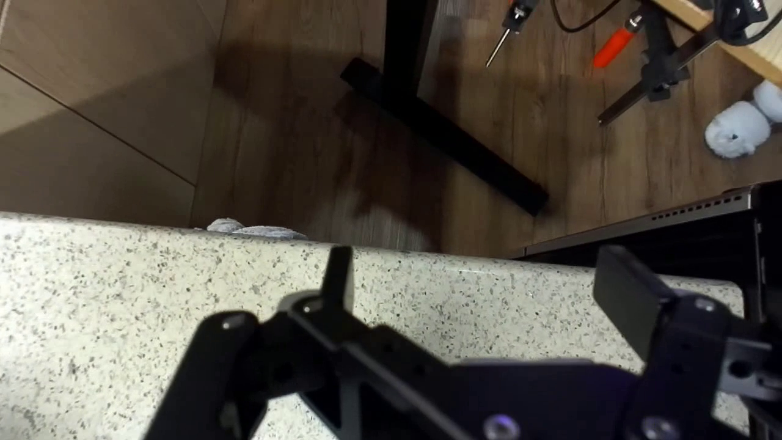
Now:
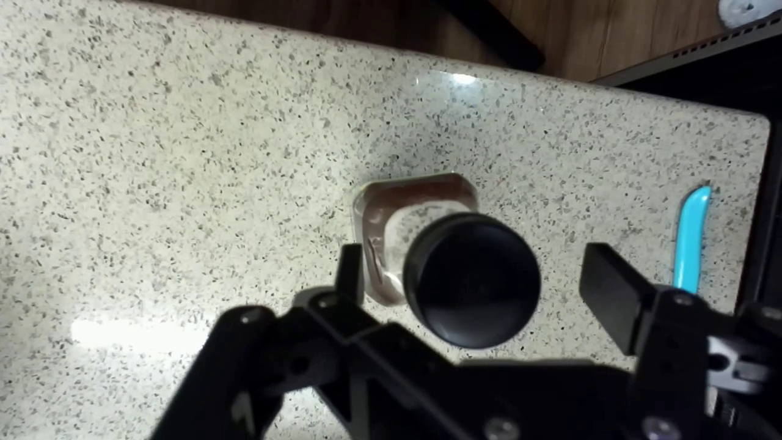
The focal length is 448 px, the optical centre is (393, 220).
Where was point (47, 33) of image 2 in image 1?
[127, 263]
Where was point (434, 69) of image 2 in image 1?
[434, 267]
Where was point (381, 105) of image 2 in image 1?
[391, 300]
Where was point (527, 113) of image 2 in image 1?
[518, 298]
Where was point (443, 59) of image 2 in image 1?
[441, 257]
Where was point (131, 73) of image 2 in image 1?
[188, 289]
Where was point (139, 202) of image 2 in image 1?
hidden
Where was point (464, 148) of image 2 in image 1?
[466, 333]
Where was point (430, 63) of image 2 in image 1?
[431, 262]
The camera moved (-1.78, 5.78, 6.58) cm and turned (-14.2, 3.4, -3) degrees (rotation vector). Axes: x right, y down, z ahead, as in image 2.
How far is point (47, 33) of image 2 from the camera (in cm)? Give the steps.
Match in image 1: (127, 263)
Lens distortion: small
Corrected for the turn = (127, 263) rotated by (14.2, -3.4, 3) degrees = (87, 135)
Shift in y = 135 - 33 = 102 px
Pixels from centre = 135 - 220 = -85 px
Depth = (focal length × move down - pixels from centre × move ahead) / shift = (448 × 5.78 - (-85) × 6.58) / 102 = (2589.44 - (-559.3)) / 102 = 3148.74 / 102 = 30.9 cm
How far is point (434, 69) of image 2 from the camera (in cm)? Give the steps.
Match in image 1: (434, 267)
Lens distortion: small
Corrected for the turn = (434, 267) rotated by (14.2, -3.4, 3) degrees = (408, 157)
Shift in y = 157 - 69 = 88 px
Pixels from centre = 157 - 220 = -63 px
Depth = (focal length × move down - pixels from centre × move ahead) / shift = (448 × 5.78 - (-63) × 6.58) / 88 = (2589.44 - (-414.54)) / 88 = 3003.98 / 88 = 34.1 cm
